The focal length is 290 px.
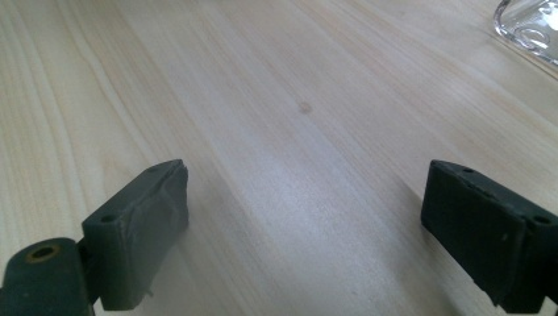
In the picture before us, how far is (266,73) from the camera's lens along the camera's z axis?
134 mm

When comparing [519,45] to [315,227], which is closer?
[315,227]

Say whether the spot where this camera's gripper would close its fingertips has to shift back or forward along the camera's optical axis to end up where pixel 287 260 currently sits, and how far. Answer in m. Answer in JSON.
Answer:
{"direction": "back", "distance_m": 0.018}

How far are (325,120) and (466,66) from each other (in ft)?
0.249

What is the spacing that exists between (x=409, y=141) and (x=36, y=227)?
143 millimetres

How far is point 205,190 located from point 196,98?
45 millimetres

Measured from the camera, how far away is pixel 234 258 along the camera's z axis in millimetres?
94

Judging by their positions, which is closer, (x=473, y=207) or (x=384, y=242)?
(x=473, y=207)

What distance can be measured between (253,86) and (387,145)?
0.209ft

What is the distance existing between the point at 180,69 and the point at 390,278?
0.406ft

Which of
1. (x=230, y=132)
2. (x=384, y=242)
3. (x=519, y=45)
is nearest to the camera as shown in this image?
(x=384, y=242)

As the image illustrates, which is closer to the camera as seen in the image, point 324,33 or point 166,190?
point 166,190

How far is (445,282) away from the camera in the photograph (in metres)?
0.090

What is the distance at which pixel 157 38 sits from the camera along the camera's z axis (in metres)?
0.147

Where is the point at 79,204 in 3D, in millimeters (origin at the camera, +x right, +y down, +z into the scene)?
(-73, 17, 104)

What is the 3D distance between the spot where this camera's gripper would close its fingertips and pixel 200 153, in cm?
4.1

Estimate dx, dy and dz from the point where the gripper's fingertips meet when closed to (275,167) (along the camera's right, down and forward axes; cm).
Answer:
(-1.0, -0.3, -0.2)

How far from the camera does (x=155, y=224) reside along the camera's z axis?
71 millimetres

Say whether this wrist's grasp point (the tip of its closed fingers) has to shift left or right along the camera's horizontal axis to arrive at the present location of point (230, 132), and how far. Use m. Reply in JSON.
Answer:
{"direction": "left", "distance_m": 0.028}

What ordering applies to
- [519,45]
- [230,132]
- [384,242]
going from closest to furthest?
[384,242] → [230,132] → [519,45]

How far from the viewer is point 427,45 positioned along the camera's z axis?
0.465ft

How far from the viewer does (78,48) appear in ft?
0.476

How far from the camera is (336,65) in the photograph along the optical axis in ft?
0.446

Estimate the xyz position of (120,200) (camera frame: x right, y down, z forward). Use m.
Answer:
(-0.036, 0.010, 0.065)

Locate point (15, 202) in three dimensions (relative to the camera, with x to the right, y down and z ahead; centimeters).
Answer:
(-9.8, 1.6, 10.5)

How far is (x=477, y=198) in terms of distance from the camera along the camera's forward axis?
0.067 m
